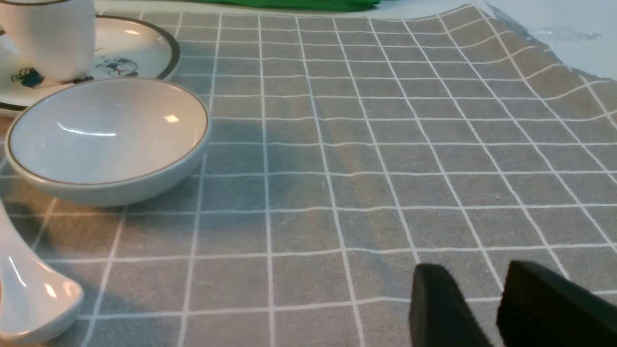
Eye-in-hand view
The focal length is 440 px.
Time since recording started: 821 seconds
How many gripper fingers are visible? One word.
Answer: Two
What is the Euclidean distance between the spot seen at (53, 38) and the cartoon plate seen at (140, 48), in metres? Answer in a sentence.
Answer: The real-world distance between the spot seen at (53, 38) and the cartoon plate seen at (140, 48) is approximately 0.099 meters.
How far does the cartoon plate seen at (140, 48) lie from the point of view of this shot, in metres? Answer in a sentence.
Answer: In camera coordinates, the cartoon plate seen at (140, 48) has a depth of 0.451 meters.
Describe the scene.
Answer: A grey cloth with a white grid pattern covers a table. White dishes sit along the left side, including a shallow bowl and a dark-rimmed plate with a cartoon drawing. Something green lies at the top edge, and dark gripper fingers show at the lower right.
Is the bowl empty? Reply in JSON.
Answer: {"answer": "yes"}
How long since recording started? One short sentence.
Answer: It has been 821 seconds since recording started.
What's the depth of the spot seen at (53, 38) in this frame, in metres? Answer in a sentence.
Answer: The depth of the spot seen at (53, 38) is 0.361 meters.
